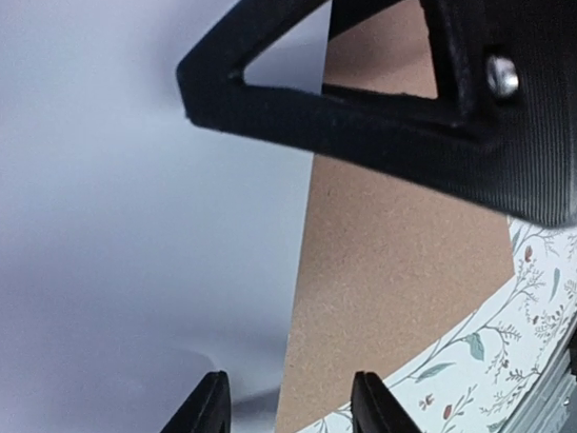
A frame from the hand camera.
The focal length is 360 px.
Give the depth of point x=58, y=70 relative to the camera. Round it. Answer: 8 cm
Need to know if point x=464, y=413 is further from the camera than point x=206, y=357. Write 1 for yes and 0 for no. Answer: 1
Which sits closer to the camera, point x=381, y=395 or point x=306, y=315, in this frame? Answer: point x=381, y=395
how far away is point x=518, y=321 from the camera in this shot
Round it. Answer: 21 cm
How far apart are point x=0, y=25 and point x=518, y=321 in real space, point to point? Round it. Answer: 31 cm
